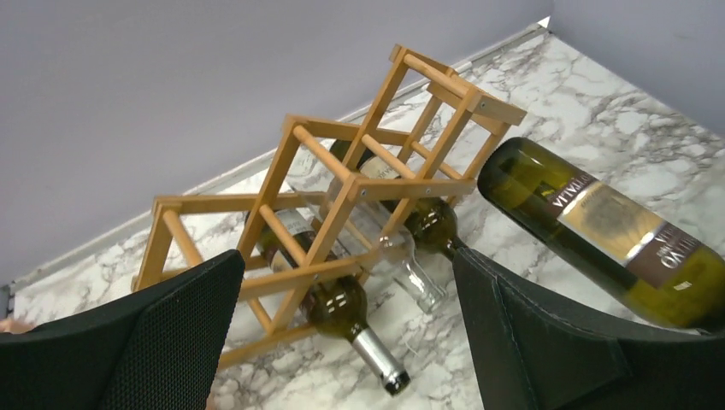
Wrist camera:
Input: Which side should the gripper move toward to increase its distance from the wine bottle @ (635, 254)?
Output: left
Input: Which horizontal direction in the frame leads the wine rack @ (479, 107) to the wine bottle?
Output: right
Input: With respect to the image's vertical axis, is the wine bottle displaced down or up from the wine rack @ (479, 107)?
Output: down
